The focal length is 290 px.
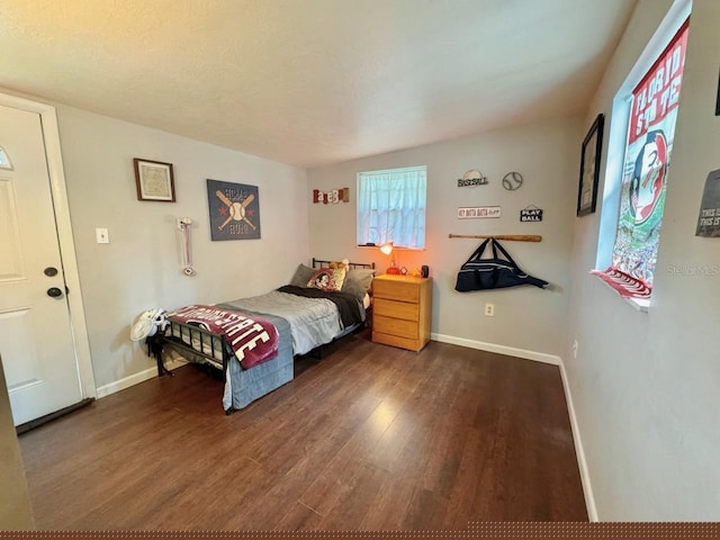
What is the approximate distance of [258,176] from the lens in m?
3.28

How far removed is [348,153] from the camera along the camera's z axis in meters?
3.26

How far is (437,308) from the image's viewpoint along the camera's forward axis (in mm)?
3236

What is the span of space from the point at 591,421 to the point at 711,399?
3.72 feet

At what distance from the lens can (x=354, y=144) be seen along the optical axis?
2.93 m

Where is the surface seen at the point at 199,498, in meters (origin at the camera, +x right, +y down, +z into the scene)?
(-0.76, 1.08, 1.38)

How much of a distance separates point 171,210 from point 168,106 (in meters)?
0.89

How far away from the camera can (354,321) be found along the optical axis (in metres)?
3.08

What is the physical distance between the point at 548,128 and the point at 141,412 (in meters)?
3.88

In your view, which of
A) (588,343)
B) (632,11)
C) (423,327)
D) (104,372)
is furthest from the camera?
(423,327)

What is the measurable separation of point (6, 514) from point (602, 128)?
8.67ft

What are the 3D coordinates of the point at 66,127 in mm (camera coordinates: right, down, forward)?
(-1955, -949, 1938)

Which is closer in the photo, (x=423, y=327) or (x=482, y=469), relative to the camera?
(x=482, y=469)

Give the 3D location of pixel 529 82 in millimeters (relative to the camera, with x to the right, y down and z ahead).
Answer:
(1074, -1188, 1843)

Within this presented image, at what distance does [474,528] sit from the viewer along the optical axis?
489 millimetres

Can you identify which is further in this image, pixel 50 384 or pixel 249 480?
pixel 50 384

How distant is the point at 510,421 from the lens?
1915 millimetres

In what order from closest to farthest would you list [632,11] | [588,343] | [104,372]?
[632,11] < [588,343] < [104,372]

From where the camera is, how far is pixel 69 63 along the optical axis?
4.81ft

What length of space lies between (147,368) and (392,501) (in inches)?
88.4

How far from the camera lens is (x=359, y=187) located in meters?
3.54

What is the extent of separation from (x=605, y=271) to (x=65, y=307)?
11.1 feet
